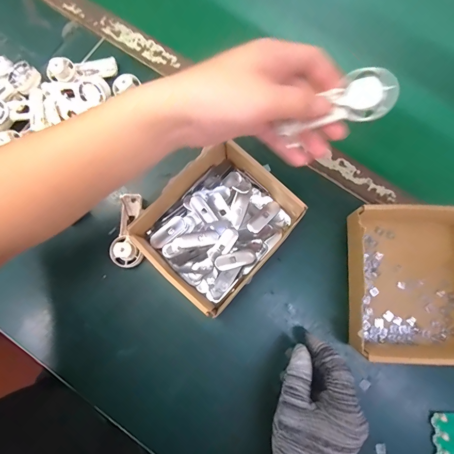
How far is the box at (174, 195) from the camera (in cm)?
37.3
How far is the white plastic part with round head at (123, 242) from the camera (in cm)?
39.0
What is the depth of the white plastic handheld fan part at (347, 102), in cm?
25.8
